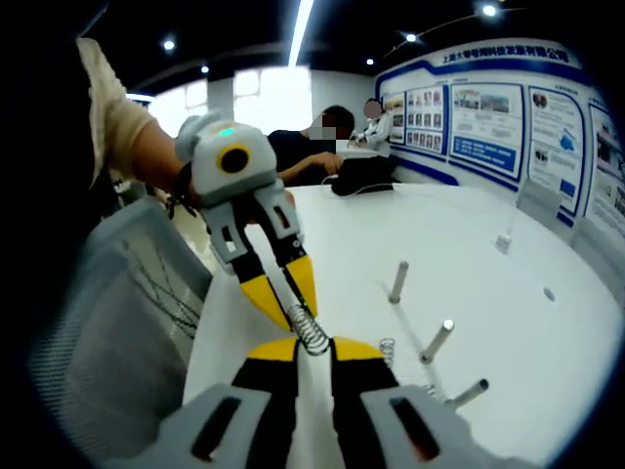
Input: Between the pins near (437, 340) and pixel (354, 96), which is further from where the shot was taken?
Output: Pixel (354, 96).
Input: Compare the depth of pixel (229, 321) and pixel (421, 147). Which is farther?
Output: Pixel (421, 147).
Input: How far off is pixel (145, 206) from whoever took this picture (centimetres)? A rough figure will do.
Output: 21 cm.
Input: From this vantage point, how far off is pixel (268, 123) (centimetres)? A rough figure will do.
Output: 392 cm.
Input: please estimate depth for pixel (346, 204)
Report lengths in centimetres. A rough figure will do.
Output: 56 cm.
Input: Work out how far pixel (411, 134) is from the camera's viewpoint. Report lengths in centimetres. A rough figure will do.
Output: 297 cm.
